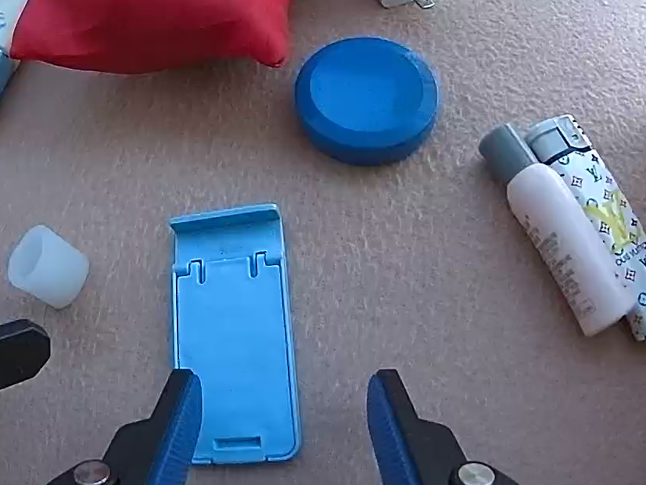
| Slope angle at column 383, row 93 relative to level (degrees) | 1 |
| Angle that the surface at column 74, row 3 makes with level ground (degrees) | 34 |
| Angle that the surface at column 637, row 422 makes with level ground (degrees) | 0 |
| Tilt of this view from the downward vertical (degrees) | 21 |
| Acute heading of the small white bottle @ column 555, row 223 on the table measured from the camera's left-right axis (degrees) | 65 |
